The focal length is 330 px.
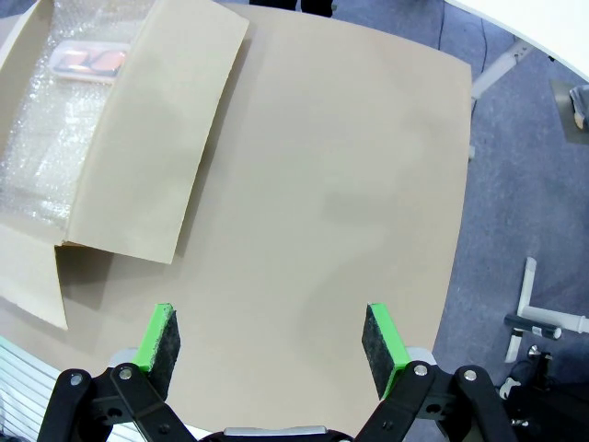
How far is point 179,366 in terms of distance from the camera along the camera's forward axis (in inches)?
15.05

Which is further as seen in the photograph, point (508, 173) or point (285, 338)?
point (508, 173)

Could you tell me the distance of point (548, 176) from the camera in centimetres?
133.9

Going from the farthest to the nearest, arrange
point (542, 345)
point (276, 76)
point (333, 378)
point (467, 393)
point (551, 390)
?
1. point (542, 345)
2. point (551, 390)
3. point (276, 76)
4. point (333, 378)
5. point (467, 393)

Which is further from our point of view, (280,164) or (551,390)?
(551,390)

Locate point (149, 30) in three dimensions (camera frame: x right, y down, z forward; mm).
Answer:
(-171, -231, 317)

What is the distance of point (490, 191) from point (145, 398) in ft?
5.140

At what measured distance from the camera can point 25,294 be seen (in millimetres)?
315

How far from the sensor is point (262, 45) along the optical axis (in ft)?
1.370

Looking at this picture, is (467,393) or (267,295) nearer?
(467,393)

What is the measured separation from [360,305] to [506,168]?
4.479 ft

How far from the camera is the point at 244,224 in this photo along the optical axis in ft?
1.303

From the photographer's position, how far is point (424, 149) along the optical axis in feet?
1.351

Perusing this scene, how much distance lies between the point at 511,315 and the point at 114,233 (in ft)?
5.122

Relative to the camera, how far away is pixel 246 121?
0.407m

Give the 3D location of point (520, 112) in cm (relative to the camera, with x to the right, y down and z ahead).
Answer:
(115.9, -59.0, 136.4)

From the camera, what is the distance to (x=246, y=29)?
394 millimetres

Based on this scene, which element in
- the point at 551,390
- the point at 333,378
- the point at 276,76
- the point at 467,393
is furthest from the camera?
the point at 551,390

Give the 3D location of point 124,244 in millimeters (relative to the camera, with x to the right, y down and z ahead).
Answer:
(-187, 18, 334)

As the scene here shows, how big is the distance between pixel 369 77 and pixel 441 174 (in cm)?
16.4

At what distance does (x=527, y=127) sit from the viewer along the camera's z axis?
1.358 meters

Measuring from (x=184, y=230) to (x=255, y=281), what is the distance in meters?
0.107

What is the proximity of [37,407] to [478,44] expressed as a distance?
214.8 centimetres
